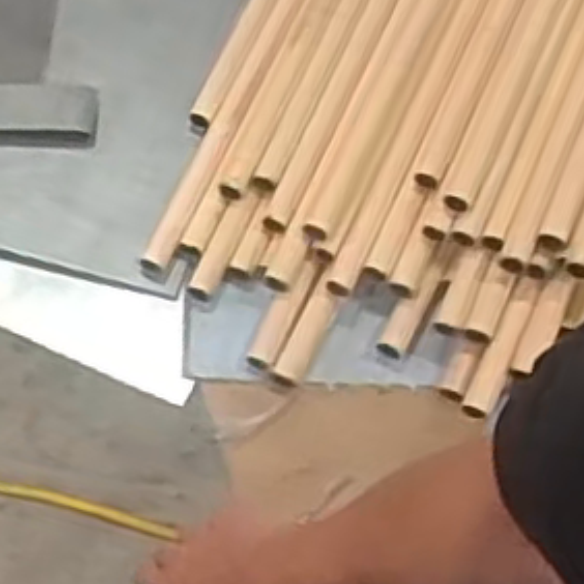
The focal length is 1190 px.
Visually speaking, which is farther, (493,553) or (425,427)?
(425,427)

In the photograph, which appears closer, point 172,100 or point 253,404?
point 253,404

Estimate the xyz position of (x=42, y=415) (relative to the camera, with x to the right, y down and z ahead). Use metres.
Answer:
(-0.238, 0.118, 1.123)

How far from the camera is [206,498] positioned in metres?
1.10

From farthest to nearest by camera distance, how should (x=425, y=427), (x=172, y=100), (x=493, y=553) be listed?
1. (x=172, y=100)
2. (x=425, y=427)
3. (x=493, y=553)

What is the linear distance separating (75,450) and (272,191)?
1.059 feet

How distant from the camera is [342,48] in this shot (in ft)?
4.22

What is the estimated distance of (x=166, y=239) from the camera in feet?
3.86

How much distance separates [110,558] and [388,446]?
0.894 feet

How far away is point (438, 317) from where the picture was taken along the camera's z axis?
3.781ft

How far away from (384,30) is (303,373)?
413 mm

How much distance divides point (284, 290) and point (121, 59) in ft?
1.20

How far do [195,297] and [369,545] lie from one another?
61.4 centimetres

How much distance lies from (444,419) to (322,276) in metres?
0.18

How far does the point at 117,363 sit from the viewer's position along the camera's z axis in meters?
1.15

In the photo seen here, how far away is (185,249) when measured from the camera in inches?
46.46

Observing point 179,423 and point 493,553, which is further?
point 179,423

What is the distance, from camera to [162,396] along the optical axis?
3.748 feet

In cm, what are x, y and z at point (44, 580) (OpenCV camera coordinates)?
(-22.1, 25.8, 105.2)

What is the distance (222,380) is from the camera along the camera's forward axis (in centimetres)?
114.8

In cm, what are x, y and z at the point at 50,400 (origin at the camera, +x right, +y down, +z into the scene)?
(-23.1, 10.5, 112.9)

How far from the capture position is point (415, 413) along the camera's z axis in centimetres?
112.4

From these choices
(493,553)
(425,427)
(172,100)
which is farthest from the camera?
(172,100)
